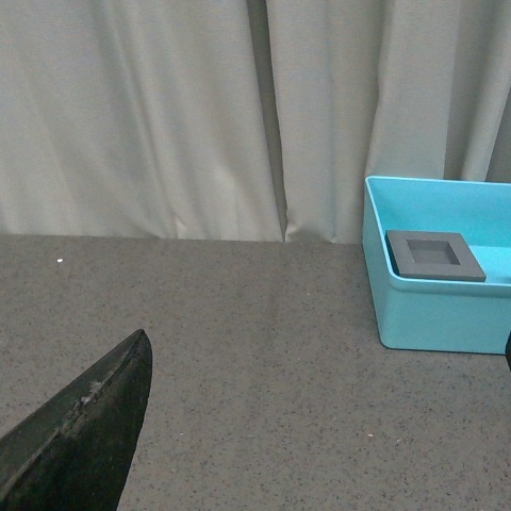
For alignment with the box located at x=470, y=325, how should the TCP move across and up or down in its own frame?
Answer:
You'd move 18cm right and 20cm down.
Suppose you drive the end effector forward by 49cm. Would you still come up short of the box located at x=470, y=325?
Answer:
No.
